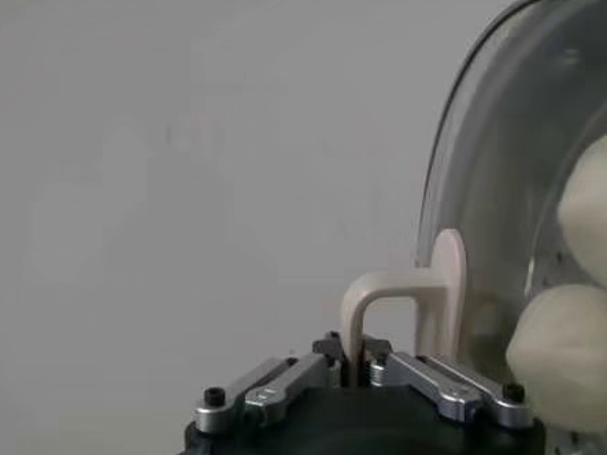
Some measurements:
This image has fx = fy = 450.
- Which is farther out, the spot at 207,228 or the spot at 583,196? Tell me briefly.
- Probably the spot at 207,228.
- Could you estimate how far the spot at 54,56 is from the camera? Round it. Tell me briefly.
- Approximately 47 centimeters.
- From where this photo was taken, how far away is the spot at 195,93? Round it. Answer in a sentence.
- The camera is 47 centimeters from the spot at 195,93.
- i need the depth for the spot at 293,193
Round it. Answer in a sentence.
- The spot at 293,193 sits about 47 centimeters away.
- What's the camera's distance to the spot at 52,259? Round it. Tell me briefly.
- Estimated at 48 centimeters.
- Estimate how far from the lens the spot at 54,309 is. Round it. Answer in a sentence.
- The depth is 48 centimeters.
